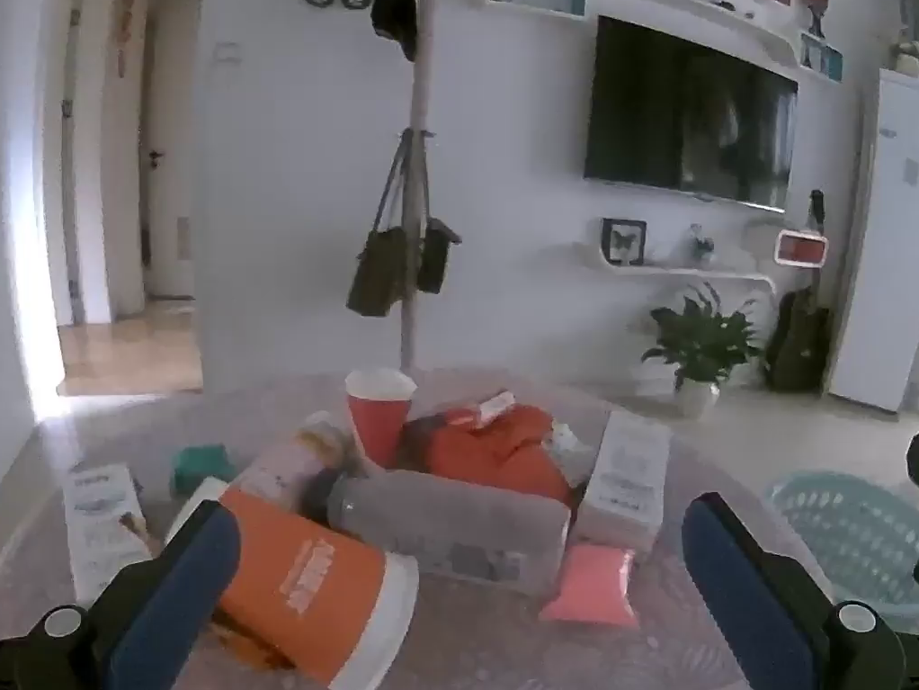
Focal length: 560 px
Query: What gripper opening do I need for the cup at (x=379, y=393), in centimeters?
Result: Around 4.1 cm
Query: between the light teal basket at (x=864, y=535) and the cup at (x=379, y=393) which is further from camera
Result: The light teal basket
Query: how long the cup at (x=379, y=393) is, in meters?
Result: Around 0.065 m
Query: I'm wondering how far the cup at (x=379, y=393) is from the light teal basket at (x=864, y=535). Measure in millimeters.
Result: Around 629 mm
